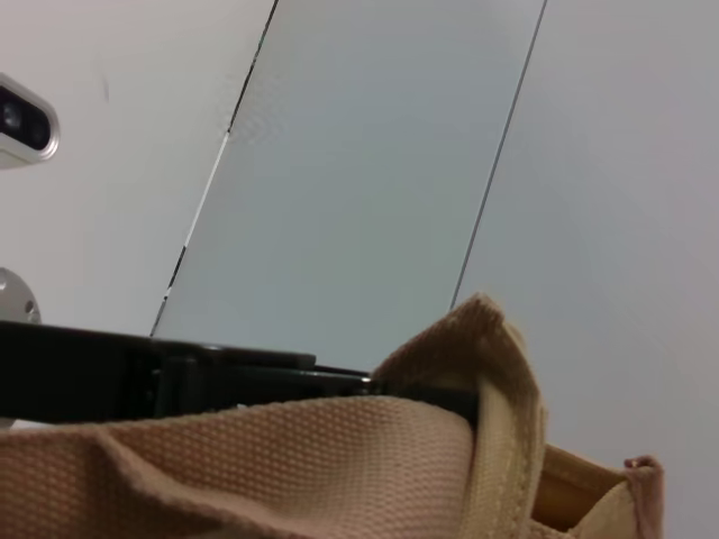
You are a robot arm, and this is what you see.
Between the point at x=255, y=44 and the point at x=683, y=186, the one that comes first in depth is the point at x=683, y=186.
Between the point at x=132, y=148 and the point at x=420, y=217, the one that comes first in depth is the point at x=420, y=217.
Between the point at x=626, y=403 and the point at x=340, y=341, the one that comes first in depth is the point at x=626, y=403.
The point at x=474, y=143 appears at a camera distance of 652mm.
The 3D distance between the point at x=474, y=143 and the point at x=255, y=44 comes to 409mm.
